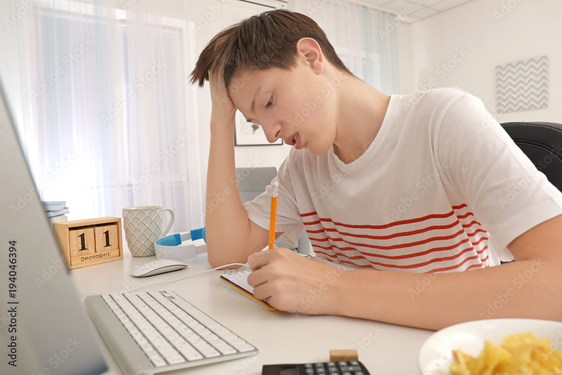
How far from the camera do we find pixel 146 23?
118 inches

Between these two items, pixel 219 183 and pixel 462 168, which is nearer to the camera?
pixel 462 168

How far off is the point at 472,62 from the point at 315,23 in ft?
12.3

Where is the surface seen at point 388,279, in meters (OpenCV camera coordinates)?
(0.16, 0.14, 0.56)

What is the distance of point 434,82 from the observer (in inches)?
173

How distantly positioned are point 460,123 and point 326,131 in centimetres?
29

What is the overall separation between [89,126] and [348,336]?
2.82 metres

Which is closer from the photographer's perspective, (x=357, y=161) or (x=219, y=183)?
(x=357, y=161)

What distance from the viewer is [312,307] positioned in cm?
57

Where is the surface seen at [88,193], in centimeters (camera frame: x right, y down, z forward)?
(-146, 4, 281)

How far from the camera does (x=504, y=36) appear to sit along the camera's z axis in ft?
12.1

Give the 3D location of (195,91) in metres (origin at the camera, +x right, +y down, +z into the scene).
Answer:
(-0.76, -0.84, 3.28)

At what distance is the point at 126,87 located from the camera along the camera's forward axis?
2.93 meters

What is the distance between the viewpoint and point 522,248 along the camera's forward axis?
1.80 feet

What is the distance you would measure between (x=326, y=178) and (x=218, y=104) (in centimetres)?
36

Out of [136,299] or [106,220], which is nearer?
[136,299]

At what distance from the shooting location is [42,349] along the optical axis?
27 centimetres

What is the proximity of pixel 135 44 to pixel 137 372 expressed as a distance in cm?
306

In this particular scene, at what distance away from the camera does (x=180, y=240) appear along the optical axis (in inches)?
46.6

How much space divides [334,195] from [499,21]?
12.6 ft

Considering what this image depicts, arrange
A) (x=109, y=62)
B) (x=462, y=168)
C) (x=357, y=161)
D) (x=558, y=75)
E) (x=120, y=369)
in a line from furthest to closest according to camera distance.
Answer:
1. (x=558, y=75)
2. (x=109, y=62)
3. (x=357, y=161)
4. (x=462, y=168)
5. (x=120, y=369)

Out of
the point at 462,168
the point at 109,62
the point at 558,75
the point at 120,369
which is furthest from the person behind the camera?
the point at 558,75

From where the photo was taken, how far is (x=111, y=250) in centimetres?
113
